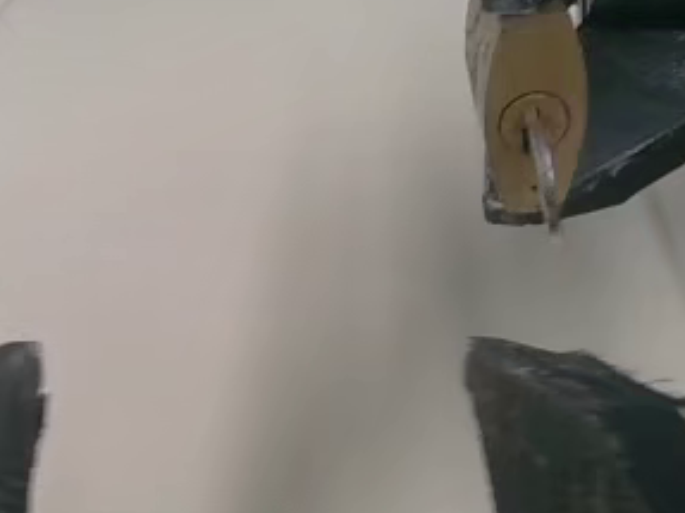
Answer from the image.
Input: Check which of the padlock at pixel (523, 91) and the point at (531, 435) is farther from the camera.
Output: padlock at pixel (523, 91)
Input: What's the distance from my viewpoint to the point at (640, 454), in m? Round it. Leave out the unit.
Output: 0.08
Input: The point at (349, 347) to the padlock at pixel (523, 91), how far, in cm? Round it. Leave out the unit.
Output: 19
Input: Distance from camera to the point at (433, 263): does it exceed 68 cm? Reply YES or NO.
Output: NO
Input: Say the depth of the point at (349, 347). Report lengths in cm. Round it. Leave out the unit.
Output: 30
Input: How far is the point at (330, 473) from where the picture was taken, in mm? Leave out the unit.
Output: 262
